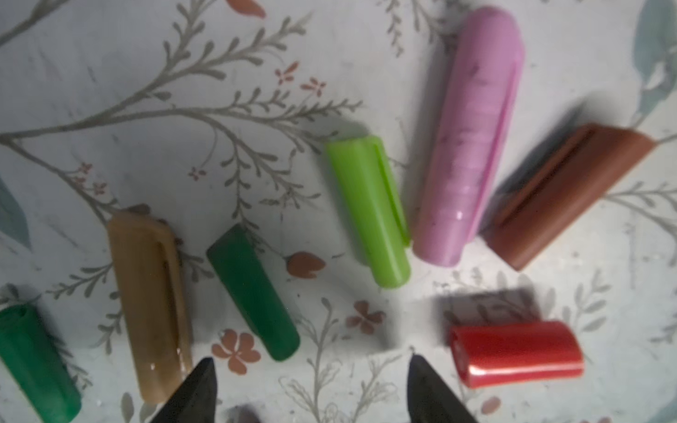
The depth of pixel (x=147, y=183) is 87 mm.
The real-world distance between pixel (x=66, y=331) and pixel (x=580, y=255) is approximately 169 mm.
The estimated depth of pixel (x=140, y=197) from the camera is 89 mm.
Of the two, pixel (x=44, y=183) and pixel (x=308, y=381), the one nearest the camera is pixel (x=44, y=183).
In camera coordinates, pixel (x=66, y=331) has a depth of 102 mm.
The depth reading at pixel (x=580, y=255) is 101 mm.
